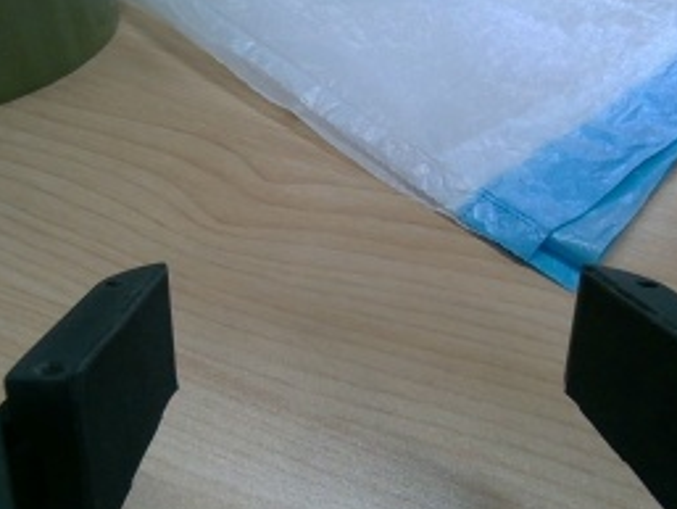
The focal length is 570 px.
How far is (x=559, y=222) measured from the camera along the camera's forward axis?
176mm

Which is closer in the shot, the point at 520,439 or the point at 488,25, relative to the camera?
the point at 520,439

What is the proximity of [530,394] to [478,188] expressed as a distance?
0.08 metres

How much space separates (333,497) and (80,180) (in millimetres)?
139

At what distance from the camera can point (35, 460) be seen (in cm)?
6.4

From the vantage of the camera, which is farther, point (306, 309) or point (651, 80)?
point (651, 80)

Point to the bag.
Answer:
(499, 96)

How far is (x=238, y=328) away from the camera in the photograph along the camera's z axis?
151mm

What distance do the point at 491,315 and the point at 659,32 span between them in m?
0.19

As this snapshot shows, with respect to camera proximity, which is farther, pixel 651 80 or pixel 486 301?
pixel 651 80

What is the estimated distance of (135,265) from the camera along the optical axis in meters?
0.17

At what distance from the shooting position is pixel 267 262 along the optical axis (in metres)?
0.17

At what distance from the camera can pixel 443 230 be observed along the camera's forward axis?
0.588 ft

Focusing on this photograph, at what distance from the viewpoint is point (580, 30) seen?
0.896ft

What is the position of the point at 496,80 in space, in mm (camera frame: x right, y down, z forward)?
(66, -72, 242)

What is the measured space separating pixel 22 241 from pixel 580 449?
0.17 meters

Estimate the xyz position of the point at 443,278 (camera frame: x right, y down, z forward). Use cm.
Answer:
(3.0, 0.7, 16.5)

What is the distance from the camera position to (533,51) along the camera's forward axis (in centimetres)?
26.0
